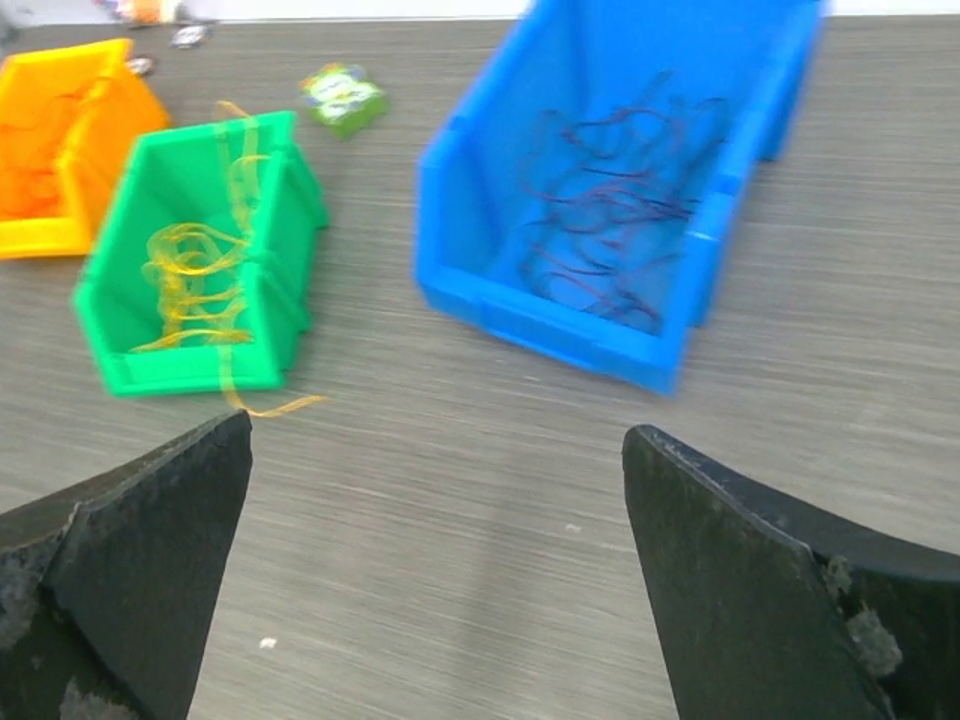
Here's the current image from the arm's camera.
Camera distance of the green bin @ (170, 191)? 18.5 inches.
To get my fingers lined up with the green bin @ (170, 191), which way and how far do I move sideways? Left by 7.8 inches.
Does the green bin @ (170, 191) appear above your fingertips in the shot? Yes.
